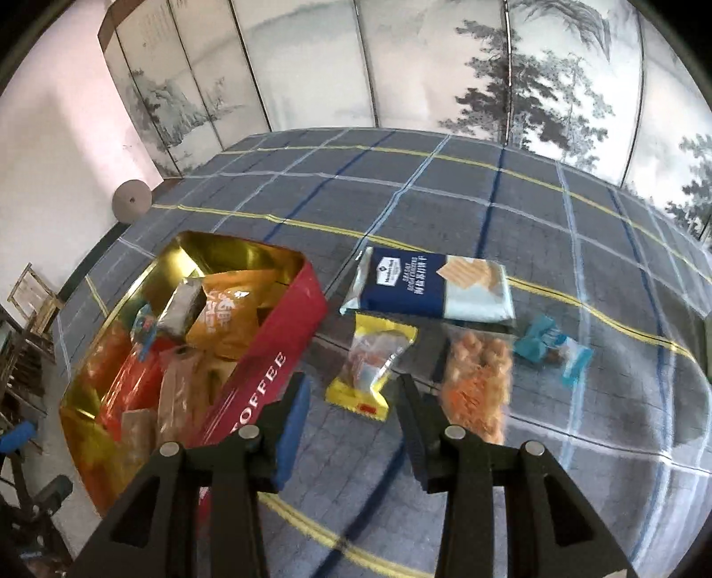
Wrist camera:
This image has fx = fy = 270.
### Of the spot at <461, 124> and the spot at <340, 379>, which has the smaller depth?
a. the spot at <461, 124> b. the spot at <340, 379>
b

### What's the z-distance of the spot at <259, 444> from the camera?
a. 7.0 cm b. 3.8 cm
a

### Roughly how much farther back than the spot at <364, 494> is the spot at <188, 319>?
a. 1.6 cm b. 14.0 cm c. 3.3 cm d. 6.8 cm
d

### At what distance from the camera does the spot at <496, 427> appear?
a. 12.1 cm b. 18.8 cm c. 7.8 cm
a

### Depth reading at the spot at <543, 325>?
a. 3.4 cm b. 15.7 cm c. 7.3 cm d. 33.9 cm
b

